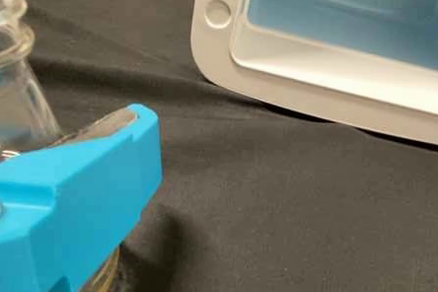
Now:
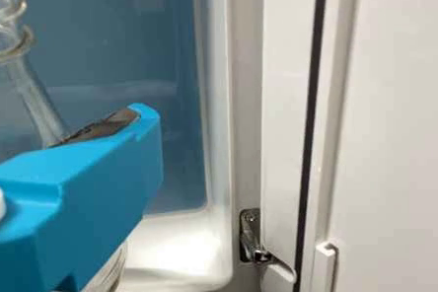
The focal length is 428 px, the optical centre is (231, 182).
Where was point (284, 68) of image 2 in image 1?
out of view
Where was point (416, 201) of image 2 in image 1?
out of view
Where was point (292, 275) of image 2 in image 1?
out of view
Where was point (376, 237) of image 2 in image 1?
out of view
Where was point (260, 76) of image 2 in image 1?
out of view
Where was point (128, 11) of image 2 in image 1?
out of view
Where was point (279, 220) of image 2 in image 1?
out of view
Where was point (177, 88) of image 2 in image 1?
out of view
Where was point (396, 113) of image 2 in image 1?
out of view
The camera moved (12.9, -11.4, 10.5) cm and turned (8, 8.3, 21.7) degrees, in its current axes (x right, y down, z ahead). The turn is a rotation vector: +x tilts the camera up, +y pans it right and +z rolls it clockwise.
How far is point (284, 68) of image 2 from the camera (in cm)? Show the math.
Match in image 1: out of view, so can't triangulate
Depth ≈ 16.7 cm
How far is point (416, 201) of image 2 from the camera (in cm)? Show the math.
Match in image 1: out of view, so can't triangulate
Depth ≈ 14.3 cm
